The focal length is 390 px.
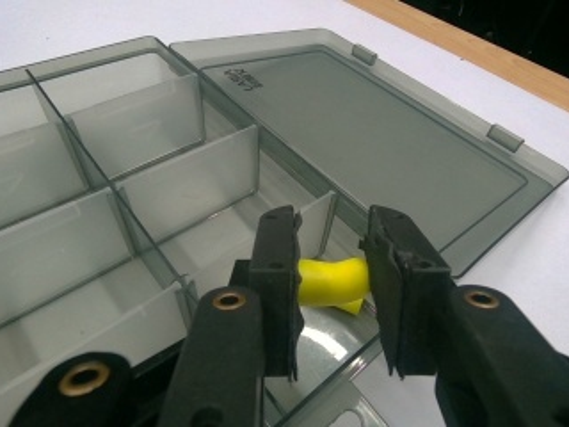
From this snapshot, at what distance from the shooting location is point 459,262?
172 mm

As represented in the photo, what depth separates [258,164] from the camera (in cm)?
18.3

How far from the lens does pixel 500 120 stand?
10.02 inches

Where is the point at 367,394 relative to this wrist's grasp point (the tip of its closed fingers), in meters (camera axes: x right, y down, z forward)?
(0.017, 0.058, 0.025)

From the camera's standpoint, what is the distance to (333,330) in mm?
151

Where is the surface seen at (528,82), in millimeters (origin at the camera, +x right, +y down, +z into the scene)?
(215, -115, 330)

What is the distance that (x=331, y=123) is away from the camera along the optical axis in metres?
0.234

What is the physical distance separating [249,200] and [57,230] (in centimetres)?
8.5

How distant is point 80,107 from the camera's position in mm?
205

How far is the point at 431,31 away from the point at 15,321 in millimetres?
411

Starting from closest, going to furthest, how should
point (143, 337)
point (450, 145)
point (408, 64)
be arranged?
1. point (143, 337)
2. point (450, 145)
3. point (408, 64)

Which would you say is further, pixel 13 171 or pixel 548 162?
pixel 548 162

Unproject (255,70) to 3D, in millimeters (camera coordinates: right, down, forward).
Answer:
(-19, -96, 260)

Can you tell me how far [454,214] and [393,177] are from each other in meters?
0.037

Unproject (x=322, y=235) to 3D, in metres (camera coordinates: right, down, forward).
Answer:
(0.016, 0.009, 0.158)

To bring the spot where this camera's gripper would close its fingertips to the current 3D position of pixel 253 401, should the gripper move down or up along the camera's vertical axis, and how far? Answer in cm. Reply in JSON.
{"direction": "down", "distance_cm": 1.7}

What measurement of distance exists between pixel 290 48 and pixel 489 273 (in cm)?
20.5

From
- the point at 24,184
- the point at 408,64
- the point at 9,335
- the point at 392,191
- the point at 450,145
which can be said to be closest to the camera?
the point at 9,335

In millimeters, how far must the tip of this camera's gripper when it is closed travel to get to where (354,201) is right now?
32

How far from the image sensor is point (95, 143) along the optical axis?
6.95 inches

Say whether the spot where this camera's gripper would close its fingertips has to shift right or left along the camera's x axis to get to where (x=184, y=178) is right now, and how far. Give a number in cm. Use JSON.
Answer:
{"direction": "left", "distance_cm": 5.3}

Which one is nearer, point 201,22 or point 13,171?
point 13,171

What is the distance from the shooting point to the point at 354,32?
326 millimetres

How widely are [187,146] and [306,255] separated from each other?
3.85 inches

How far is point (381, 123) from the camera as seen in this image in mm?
238

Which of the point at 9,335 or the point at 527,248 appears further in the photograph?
the point at 527,248

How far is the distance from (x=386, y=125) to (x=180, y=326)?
178 millimetres
